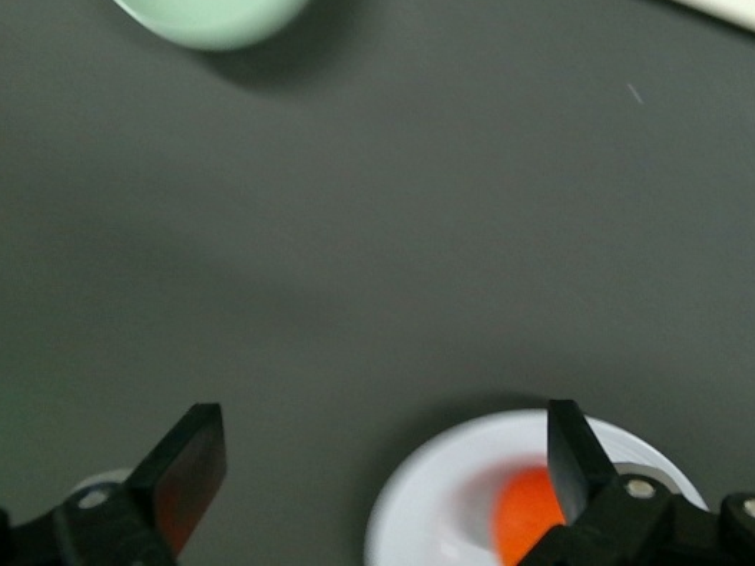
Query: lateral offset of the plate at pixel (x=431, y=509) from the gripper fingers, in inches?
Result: 0.6 inches right
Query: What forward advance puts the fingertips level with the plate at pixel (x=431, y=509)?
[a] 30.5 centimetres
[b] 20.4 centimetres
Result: [b]
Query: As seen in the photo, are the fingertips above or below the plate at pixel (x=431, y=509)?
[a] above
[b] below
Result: [a]
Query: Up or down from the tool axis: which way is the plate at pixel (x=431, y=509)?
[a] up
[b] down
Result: [b]
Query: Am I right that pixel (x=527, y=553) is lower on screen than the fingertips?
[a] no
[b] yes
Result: [b]
